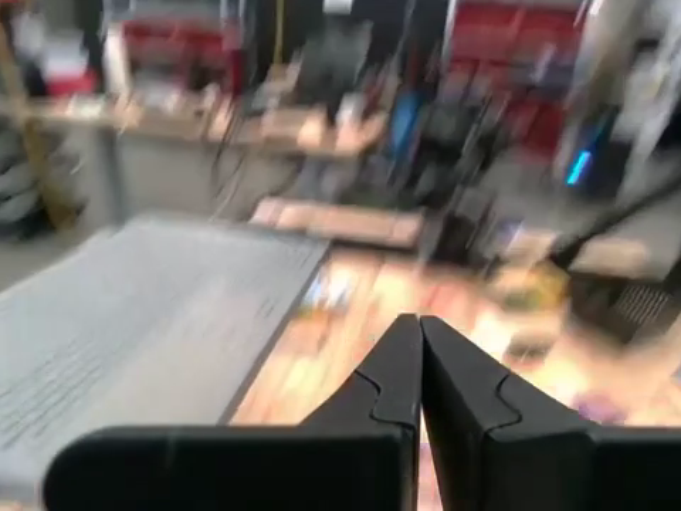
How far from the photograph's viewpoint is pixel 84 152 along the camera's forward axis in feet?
10.519

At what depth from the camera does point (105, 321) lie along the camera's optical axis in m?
0.338

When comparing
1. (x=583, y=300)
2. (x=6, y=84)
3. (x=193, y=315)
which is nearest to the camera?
(x=193, y=315)

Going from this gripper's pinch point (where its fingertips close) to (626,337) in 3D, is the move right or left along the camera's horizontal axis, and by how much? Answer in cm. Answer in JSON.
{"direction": "right", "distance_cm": 33.5}

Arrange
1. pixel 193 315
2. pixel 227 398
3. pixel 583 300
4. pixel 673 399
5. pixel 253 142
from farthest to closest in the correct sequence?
pixel 253 142
pixel 583 300
pixel 673 399
pixel 193 315
pixel 227 398

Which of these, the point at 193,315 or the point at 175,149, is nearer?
the point at 193,315

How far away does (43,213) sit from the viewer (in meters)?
2.760

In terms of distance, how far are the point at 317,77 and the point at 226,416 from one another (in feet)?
7.987

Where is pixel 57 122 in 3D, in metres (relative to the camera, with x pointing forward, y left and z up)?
(2.727, 1.594, 0.750)

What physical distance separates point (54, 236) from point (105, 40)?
1.124m

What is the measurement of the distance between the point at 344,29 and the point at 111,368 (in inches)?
150.99

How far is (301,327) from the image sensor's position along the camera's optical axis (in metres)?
0.580

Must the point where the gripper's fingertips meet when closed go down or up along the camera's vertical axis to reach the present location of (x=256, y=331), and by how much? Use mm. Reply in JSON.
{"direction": "down", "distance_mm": 34}

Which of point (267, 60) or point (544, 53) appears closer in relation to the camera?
point (544, 53)

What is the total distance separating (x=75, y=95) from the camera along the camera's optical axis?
2.445m

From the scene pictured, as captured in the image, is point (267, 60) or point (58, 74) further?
point (267, 60)

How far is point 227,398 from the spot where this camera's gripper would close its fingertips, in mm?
193

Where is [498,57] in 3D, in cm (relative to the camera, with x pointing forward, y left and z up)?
(352.8, -124.9, 155.9)

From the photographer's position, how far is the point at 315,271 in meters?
0.438

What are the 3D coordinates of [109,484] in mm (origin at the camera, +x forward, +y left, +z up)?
(37, 18, -18)

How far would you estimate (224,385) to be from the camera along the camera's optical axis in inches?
11.04

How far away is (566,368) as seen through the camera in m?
0.515

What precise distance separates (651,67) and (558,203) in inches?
47.22

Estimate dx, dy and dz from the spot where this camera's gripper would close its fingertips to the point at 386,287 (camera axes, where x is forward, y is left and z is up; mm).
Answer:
(573, -51, -28)

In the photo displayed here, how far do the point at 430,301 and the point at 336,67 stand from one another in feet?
7.056

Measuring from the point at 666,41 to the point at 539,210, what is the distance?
5.029 ft

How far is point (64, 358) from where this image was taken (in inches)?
11.77
